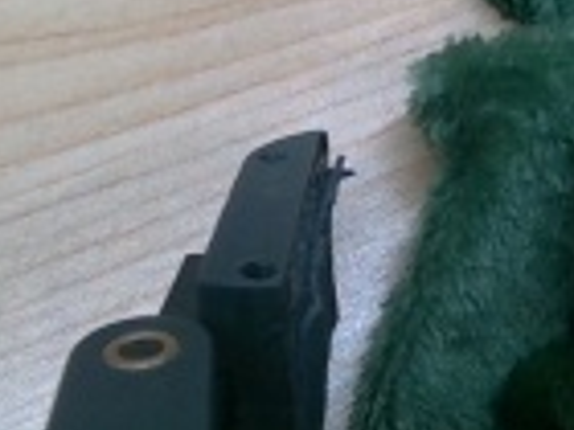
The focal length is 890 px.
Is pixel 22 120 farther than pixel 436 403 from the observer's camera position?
Yes

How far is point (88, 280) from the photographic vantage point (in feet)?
0.36

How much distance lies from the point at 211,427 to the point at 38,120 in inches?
2.62

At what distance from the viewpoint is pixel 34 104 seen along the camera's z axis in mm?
118

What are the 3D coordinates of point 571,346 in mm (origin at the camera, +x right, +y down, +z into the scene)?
(27, 13, 84)

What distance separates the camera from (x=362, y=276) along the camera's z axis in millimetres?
112

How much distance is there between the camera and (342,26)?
0.406 ft

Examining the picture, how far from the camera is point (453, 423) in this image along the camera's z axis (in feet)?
0.27

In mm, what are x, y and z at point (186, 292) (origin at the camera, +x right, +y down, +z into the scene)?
(-9, 7, 84)

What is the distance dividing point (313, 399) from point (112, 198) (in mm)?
43

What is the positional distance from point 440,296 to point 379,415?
15 mm

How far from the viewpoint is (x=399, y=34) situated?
12.4cm

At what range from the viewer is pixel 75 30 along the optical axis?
12.2 centimetres

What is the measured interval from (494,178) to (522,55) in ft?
0.04

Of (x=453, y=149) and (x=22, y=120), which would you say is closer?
(x=453, y=149)

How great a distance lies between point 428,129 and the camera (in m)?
0.11

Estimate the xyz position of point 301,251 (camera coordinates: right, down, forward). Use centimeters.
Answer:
(0.1, 0.3, 8.1)

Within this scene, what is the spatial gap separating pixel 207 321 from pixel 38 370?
41 mm

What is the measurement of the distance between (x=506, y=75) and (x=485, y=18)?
4.1 cm

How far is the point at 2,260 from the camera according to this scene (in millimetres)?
111

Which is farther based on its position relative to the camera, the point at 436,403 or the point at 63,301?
the point at 63,301
